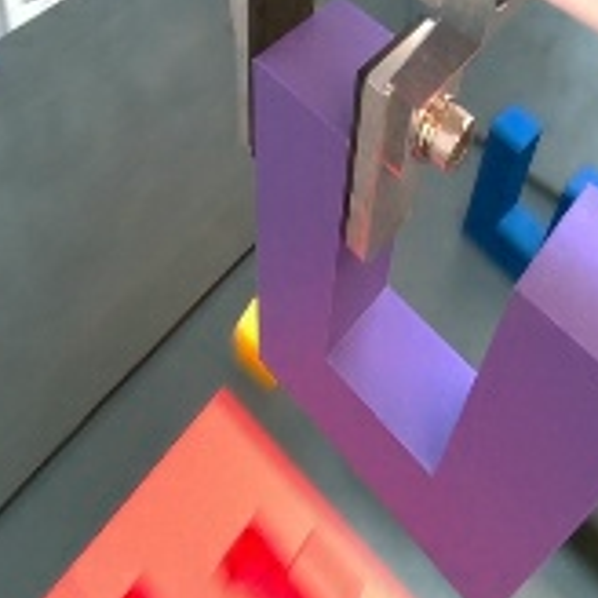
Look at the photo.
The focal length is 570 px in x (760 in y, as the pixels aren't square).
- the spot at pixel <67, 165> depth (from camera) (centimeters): 41.9
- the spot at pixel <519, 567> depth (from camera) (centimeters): 16.1
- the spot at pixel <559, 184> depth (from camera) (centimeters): 55.0
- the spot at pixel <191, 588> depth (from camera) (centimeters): 33.4
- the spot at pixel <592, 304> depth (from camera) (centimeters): 11.6
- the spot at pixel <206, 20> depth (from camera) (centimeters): 48.2
